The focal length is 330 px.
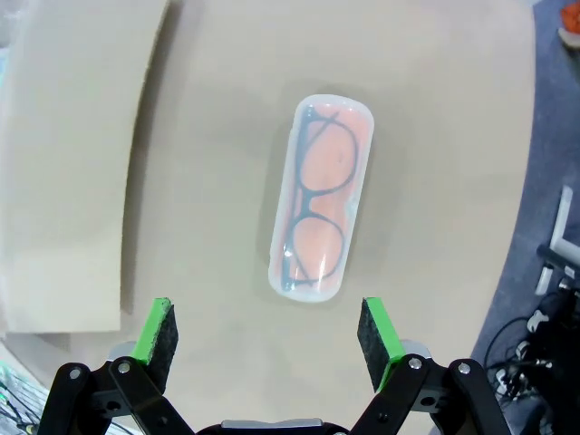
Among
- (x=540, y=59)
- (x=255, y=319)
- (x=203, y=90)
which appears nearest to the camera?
(x=203, y=90)

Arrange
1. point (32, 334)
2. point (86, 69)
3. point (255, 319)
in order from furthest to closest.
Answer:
1. point (32, 334)
2. point (255, 319)
3. point (86, 69)

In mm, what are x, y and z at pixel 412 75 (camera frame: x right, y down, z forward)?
(102, -124, 242)

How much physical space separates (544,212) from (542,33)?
2.554 ft

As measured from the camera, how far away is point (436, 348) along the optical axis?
295 millimetres

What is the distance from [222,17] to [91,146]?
156 millimetres

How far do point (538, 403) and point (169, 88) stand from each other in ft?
7.538

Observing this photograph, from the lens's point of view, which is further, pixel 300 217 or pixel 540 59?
pixel 540 59

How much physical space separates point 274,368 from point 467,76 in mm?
334

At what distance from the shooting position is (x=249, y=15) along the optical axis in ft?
0.787

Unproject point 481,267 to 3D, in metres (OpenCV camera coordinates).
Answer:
(0.181, 0.041, 0.272)

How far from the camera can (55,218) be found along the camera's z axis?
22.8 centimetres

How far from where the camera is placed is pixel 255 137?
0.862ft

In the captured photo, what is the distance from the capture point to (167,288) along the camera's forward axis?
0.300 meters

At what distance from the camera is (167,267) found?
295mm

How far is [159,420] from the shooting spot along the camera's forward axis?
0.068 metres

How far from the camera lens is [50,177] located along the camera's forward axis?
0.215 metres

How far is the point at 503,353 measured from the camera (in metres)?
1.246

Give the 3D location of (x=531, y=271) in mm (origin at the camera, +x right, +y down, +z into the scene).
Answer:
(1050, 206, 1145)

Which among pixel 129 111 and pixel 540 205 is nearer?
pixel 129 111

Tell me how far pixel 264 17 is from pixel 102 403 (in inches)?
11.18

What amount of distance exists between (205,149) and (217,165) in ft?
0.058

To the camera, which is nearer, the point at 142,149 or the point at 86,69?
the point at 86,69
